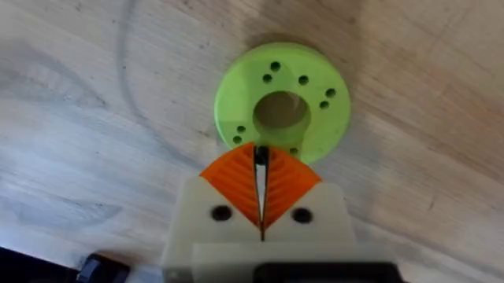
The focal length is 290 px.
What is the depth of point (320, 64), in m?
0.19
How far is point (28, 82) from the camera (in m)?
0.20
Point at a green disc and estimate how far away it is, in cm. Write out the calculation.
Location: (282, 71)
Edges: (219, 86), (350, 113)
Apparent size = √((350 - 219)² + (113 - 86)²) = 134 px
Real size ≈ 8.7 cm
Distance from the camera = focal length × real size / apparent size = 290 × 8.7 / 134 = 18.8 cm
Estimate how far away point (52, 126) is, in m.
0.22
